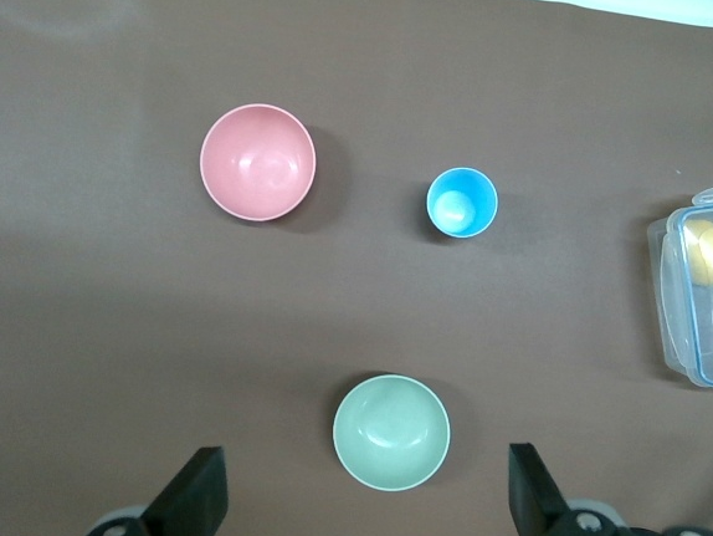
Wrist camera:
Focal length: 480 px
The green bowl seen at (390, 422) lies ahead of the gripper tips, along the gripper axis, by 0.416 m.
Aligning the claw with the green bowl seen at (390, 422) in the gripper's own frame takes 0.002 m right and 0.171 m down.
